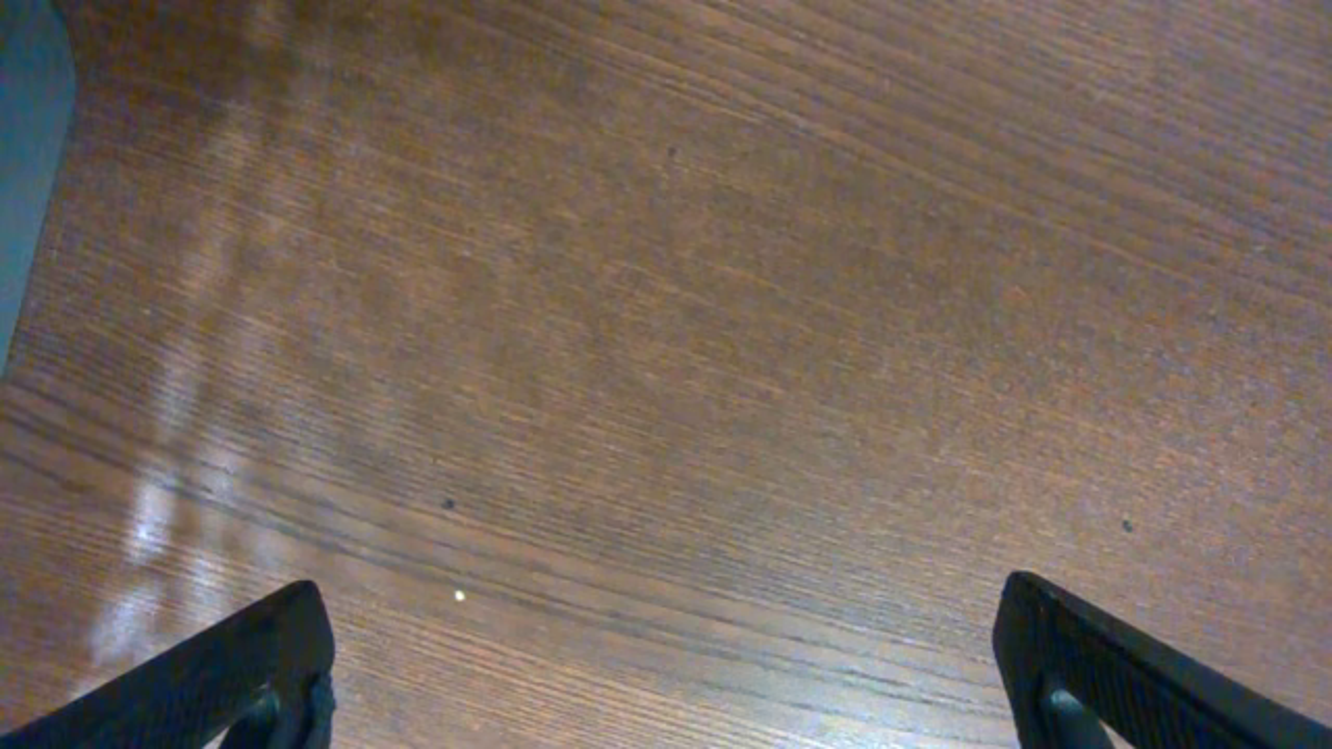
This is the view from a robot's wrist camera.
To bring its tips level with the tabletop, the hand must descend 0.11m.
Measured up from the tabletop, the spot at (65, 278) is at 0.00m.
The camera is 0.21m above the tabletop.
